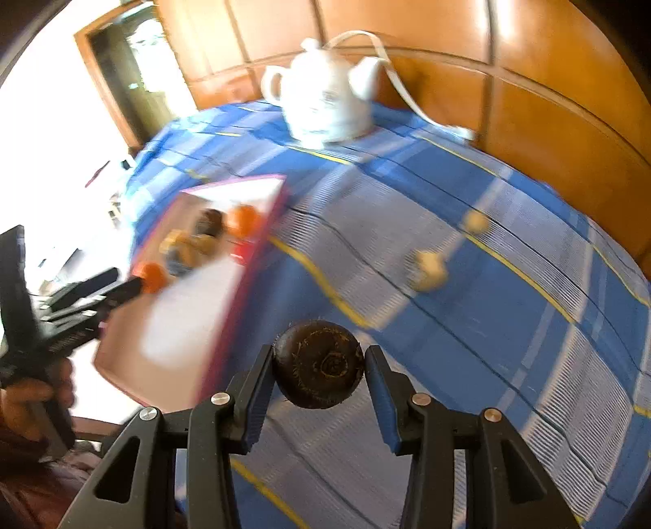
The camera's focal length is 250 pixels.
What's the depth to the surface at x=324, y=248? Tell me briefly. Its depth is about 24.3 cm.
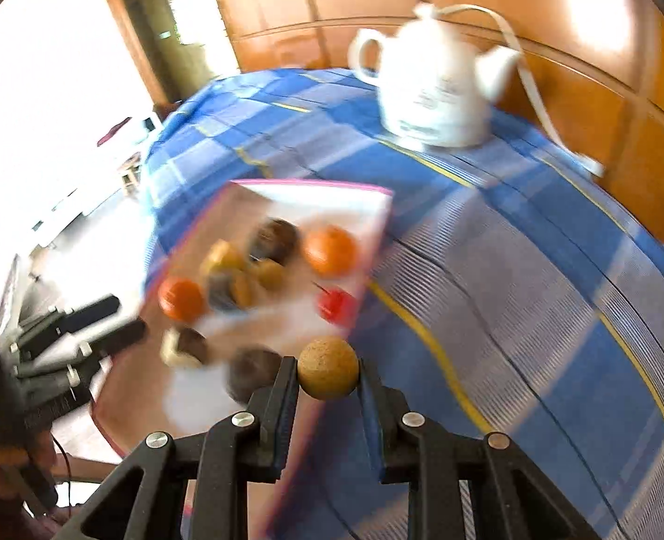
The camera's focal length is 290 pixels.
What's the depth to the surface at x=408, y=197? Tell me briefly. Its depth is about 28.6 cm.
